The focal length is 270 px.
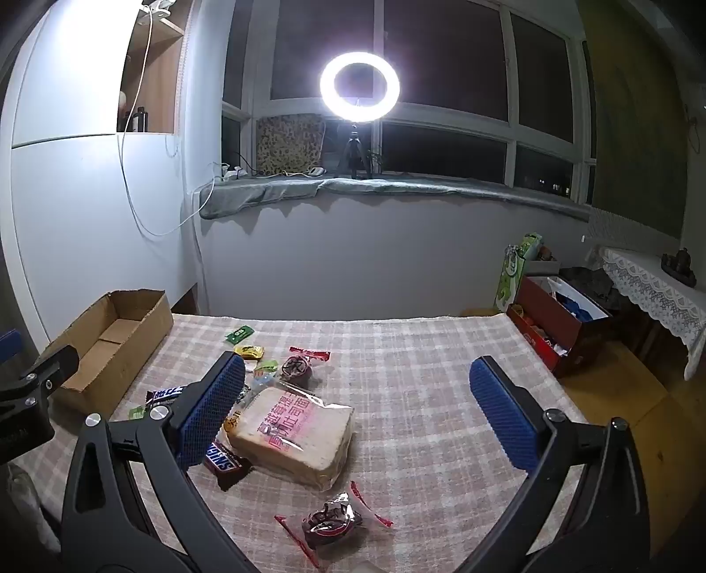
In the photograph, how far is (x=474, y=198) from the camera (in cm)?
77.9

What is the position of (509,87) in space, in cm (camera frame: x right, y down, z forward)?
(98.0, -121.9, 119.7)

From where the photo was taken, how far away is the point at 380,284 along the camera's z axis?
879 millimetres

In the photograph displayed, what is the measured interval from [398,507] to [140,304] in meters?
0.508

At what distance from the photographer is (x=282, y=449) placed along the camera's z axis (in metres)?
0.192

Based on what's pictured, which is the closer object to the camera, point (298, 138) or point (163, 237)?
point (163, 237)

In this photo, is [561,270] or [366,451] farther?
[561,270]

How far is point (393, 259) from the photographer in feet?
2.785

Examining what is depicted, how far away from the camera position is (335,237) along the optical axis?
0.815 meters

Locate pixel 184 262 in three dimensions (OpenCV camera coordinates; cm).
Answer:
(-55.8, -5.8, 76.6)

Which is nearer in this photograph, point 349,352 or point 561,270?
point 349,352

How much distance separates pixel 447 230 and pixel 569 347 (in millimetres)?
521

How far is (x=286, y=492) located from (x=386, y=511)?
0.290ft

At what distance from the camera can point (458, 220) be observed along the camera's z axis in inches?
31.78

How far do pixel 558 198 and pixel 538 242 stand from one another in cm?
118.6

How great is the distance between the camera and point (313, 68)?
3.827 feet

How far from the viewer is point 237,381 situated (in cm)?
9.4
